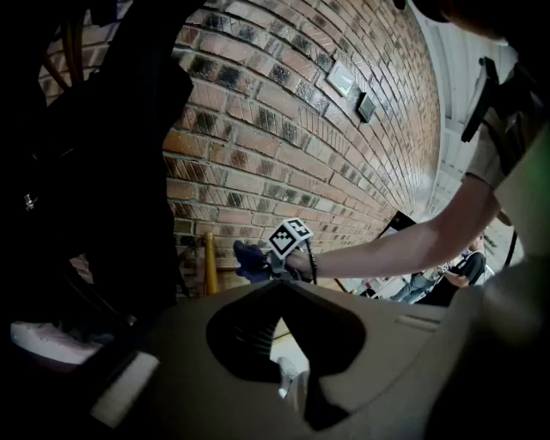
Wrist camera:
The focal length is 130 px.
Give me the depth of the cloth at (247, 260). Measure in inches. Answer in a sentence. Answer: The distance between the lens and the cloth at (247, 260) is 13.7 inches.
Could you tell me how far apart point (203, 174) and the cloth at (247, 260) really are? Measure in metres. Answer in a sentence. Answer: The 3D distance between point (203, 174) and the cloth at (247, 260) comes to 0.257 metres.
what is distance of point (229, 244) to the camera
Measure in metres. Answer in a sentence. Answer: The distance from the camera to point (229, 244) is 0.460 metres.
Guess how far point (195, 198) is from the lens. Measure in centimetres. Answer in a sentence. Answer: Point (195, 198) has a depth from the camera of 31.5 centimetres.
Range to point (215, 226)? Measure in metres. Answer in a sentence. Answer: From the lens, point (215, 226) is about 0.392 metres away.
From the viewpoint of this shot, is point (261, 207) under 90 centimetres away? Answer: yes
